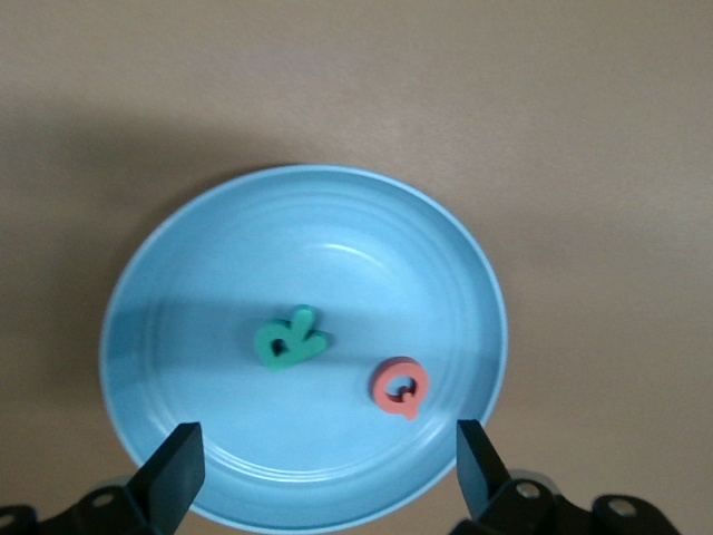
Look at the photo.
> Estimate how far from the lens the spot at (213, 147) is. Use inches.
Around 7.9 inches
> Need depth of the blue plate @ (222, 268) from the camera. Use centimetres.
Around 20.8 centimetres
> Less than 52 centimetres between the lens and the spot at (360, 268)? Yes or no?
Yes
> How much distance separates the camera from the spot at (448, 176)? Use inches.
Around 8.8 inches
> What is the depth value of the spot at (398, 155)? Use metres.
Around 0.217 metres
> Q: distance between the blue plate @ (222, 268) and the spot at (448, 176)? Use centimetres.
Around 12.3 centimetres
